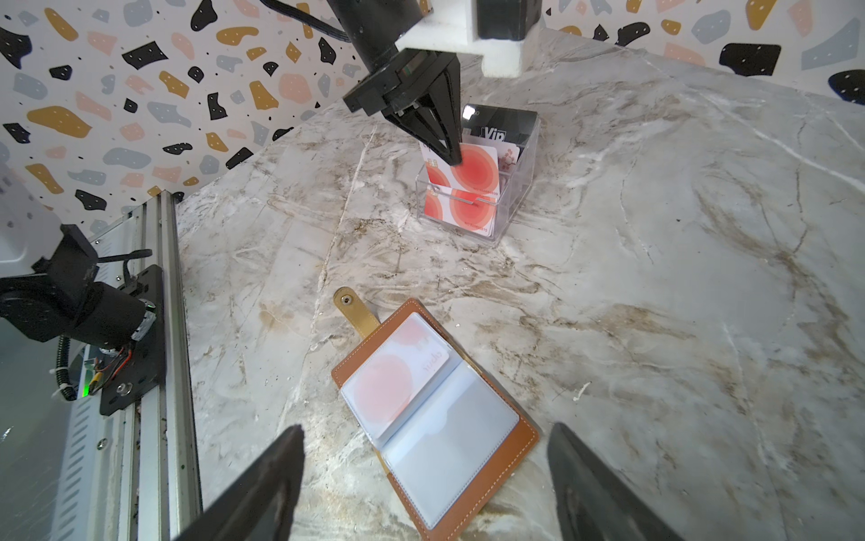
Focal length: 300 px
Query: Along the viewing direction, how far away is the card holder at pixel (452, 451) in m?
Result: 0.224
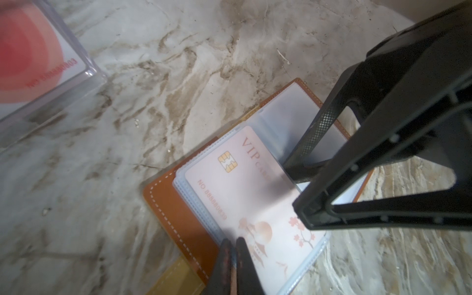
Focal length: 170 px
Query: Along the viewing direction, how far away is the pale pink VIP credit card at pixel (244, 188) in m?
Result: 0.107
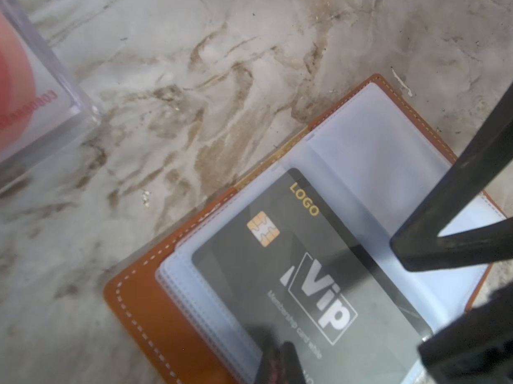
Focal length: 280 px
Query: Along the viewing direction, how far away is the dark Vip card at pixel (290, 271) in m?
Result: 0.108
